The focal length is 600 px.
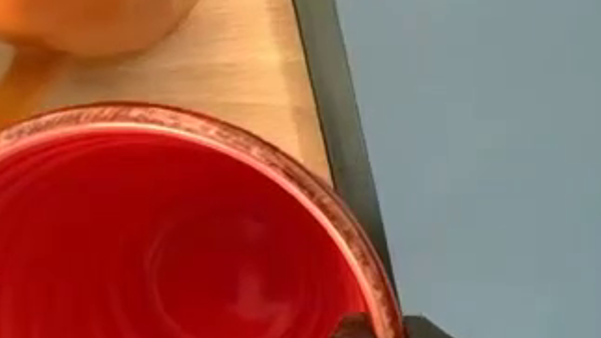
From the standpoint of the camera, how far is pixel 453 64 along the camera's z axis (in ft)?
1.123

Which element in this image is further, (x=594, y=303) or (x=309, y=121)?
(x=594, y=303)

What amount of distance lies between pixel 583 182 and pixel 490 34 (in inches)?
3.99

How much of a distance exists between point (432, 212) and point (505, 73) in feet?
0.291

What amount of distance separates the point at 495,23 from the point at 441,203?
0.105m

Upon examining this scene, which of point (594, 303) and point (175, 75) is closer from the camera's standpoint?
point (175, 75)

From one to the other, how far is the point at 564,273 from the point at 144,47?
10.78 inches

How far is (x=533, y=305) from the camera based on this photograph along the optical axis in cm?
34.2

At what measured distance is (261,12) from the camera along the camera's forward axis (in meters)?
0.194

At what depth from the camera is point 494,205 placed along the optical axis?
1.122 feet

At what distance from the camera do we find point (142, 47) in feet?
0.602

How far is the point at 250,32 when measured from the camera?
194 mm

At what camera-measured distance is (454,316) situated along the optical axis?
0.342 meters

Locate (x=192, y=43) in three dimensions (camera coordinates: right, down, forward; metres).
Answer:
(-0.033, -0.038, 0.194)

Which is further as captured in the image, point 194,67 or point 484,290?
point 484,290

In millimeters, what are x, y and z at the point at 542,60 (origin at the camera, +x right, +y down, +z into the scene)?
(138, -61, 343)

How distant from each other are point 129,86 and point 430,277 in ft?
0.704

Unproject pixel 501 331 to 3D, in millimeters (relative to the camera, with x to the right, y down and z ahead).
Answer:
(119, 96, 342)

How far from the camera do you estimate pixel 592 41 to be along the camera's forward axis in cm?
34.3

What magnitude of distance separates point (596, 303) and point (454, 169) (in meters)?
0.119

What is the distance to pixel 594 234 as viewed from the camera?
34.3 centimetres
